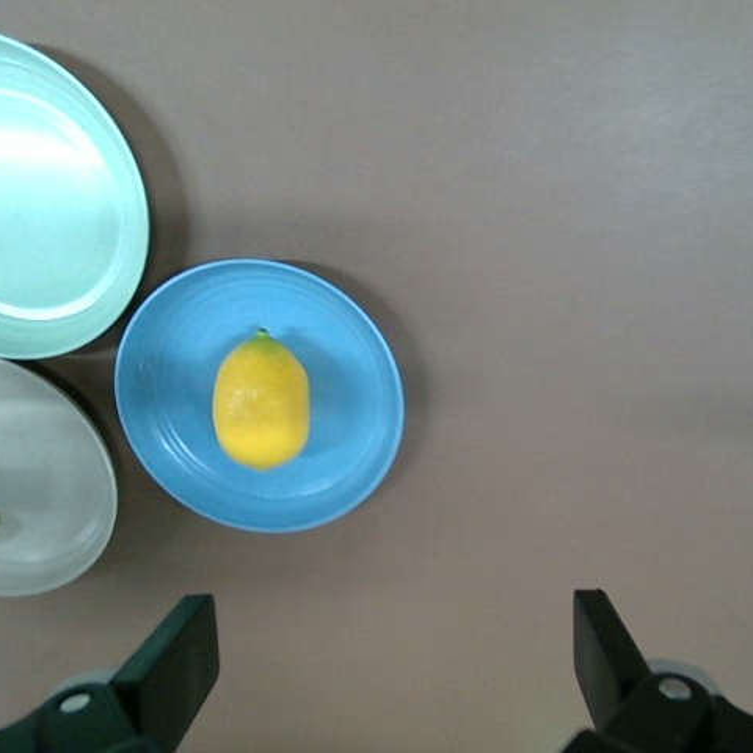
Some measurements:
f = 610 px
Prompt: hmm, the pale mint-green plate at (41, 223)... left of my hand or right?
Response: It's left for the pale mint-green plate at (41, 223).

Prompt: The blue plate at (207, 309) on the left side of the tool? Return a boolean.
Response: True

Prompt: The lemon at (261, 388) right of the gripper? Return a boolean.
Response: False

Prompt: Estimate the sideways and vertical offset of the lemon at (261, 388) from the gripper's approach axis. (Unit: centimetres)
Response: Move the gripper 9.4 centimetres left and 3.0 centimetres up.

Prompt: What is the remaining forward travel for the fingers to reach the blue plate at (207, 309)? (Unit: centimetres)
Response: Approx. 25.4 centimetres.

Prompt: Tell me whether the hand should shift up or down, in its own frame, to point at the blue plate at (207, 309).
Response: Move the gripper up.

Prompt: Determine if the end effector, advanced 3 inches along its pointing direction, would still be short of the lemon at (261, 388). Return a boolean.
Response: True

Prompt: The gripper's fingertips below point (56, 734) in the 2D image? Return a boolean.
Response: False.

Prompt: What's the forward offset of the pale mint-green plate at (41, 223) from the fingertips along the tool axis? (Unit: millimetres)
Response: Looks like 250 millimetres.

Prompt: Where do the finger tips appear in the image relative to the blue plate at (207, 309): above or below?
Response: In the image, the finger tips are below the blue plate at (207, 309).

